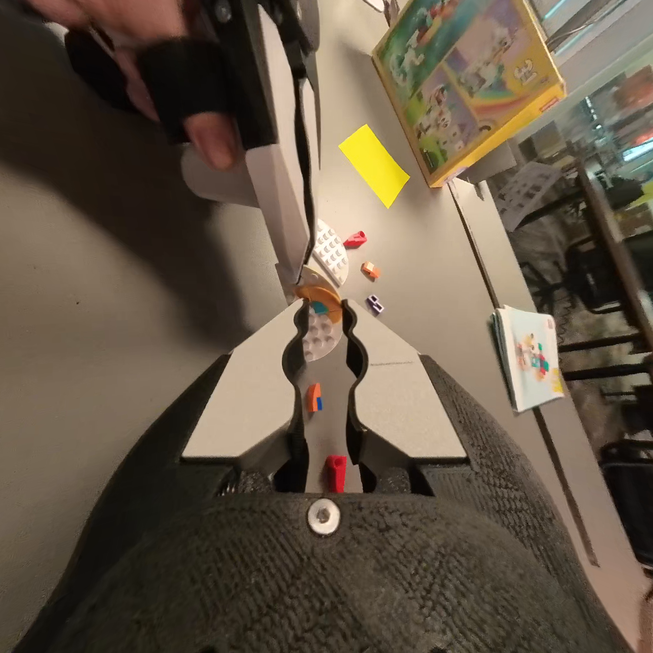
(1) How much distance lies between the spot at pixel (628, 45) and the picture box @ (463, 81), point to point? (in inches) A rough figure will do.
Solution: 207 in.
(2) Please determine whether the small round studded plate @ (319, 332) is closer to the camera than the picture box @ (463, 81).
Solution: Yes.
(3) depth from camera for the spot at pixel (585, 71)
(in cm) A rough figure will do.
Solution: 343 cm.
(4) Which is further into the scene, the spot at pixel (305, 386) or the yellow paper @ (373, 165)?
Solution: The yellow paper @ (373, 165).
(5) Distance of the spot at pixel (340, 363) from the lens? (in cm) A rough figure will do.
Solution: 20 cm.
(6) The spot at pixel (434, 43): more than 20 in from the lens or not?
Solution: No.
